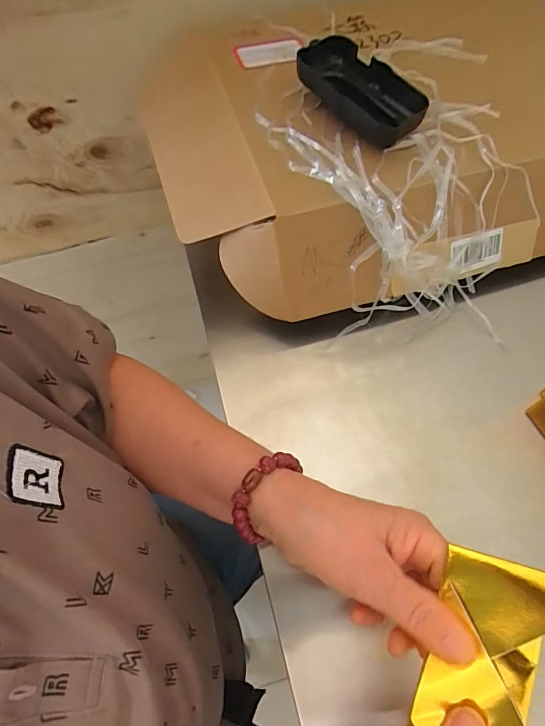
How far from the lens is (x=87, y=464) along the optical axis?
0.804 ft

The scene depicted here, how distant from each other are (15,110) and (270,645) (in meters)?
1.01

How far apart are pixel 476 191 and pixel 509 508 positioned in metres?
0.25

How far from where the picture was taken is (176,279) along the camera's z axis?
814 mm

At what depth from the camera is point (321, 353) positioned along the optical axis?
0.38m

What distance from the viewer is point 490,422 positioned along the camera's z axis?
1.130ft

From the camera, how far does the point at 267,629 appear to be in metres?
0.91

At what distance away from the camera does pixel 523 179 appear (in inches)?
13.85

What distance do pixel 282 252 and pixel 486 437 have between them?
0.728 ft

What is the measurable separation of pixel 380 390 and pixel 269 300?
121 millimetres

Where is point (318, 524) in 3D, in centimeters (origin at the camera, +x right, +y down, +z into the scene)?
(2.6, 9.1, 22.6)

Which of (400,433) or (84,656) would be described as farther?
(400,433)

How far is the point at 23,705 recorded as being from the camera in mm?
162

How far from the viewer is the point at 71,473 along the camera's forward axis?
9.01 inches

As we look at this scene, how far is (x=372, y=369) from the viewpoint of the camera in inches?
14.53

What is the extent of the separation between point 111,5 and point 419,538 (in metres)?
0.53

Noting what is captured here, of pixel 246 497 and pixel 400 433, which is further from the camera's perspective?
pixel 400 433

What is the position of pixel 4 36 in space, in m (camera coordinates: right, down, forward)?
(-0.244, -0.295, 0.441)

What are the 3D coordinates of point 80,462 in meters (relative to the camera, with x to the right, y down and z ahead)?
(-0.108, 0.058, 0.240)

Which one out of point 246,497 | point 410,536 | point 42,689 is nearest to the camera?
point 42,689

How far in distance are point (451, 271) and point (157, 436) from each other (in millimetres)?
270

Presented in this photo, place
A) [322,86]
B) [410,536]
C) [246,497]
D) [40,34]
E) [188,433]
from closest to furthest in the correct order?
1. [410,536]
2. [246,497]
3. [188,433]
4. [322,86]
5. [40,34]
